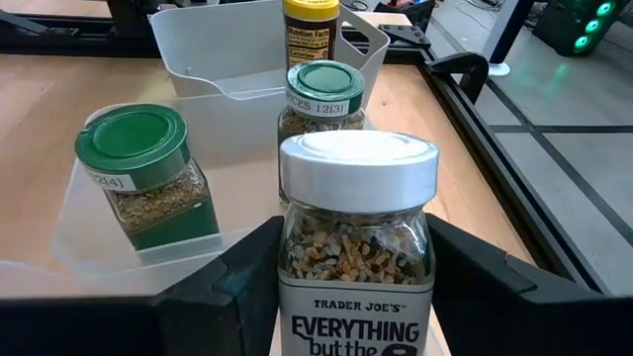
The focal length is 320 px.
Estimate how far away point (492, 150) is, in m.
0.301
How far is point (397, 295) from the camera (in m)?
0.078
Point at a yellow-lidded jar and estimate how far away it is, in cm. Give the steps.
Position in the image: (311, 15)
Opposite edges: (286, 34), (335, 34)
Size in pixels = 335 − 286 = 49 px
True size ≈ 4.3 cm
Depth = focal length × true size ÷ size in pixels = 320 × 4.3 ÷ 49 = 28.1 cm
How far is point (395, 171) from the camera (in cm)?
7.3
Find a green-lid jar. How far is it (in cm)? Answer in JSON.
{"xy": [133, 152], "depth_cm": 13.0}
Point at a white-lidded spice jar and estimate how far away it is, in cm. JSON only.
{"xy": [359, 174], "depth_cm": 7.3}
